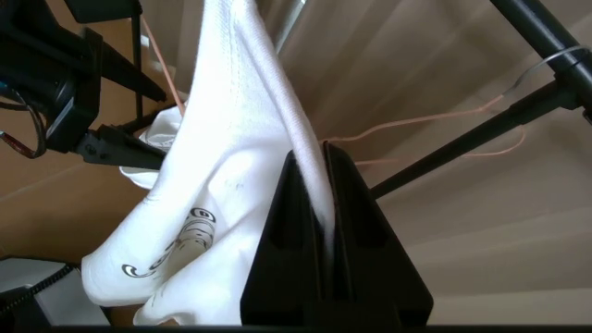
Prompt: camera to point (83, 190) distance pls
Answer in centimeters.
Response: 105.0 cm

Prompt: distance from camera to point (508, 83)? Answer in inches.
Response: 17.7 in

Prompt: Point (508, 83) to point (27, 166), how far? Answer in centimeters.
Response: 136.3 cm

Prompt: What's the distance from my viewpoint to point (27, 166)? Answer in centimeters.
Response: 100.6 cm

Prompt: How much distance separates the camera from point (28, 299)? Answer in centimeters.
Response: 72.8 cm

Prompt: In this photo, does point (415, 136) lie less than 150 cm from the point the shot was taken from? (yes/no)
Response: yes

